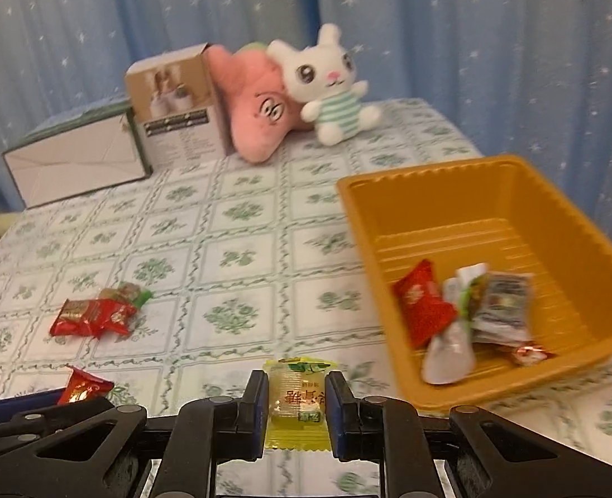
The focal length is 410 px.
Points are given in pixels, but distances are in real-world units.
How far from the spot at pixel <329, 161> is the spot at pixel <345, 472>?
45.1 cm

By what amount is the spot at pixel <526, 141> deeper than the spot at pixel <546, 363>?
63.0 cm

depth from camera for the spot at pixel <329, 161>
60.6 cm

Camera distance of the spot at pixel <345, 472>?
24.8 cm

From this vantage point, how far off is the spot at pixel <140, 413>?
8.6 cm

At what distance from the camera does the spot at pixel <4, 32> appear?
85.8 cm

